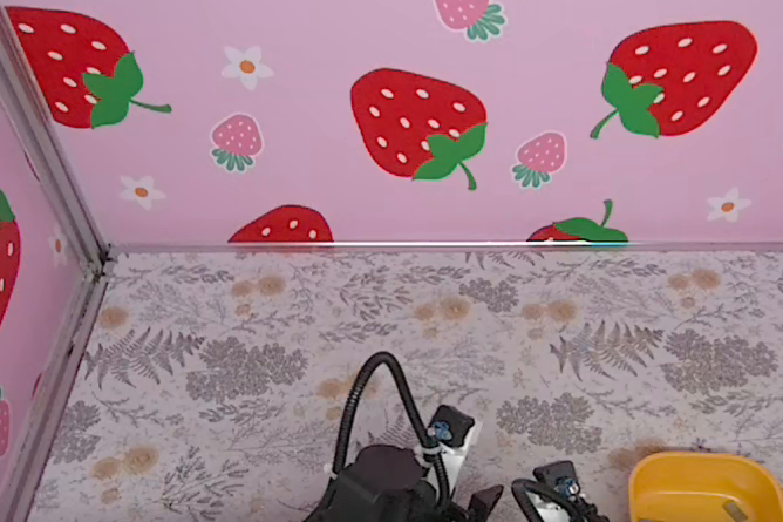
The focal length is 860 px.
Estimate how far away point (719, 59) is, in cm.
104.8
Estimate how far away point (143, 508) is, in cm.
98.3
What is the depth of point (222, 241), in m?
1.274
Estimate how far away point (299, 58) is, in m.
1.047
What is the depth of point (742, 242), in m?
1.265
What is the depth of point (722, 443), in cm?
103.9
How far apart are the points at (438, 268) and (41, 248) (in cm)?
53.8
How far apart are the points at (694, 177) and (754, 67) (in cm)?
17.8
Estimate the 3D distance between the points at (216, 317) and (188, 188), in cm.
19.0
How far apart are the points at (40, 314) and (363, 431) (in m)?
0.502
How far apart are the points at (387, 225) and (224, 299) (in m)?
0.257
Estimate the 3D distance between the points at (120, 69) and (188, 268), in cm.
28.6
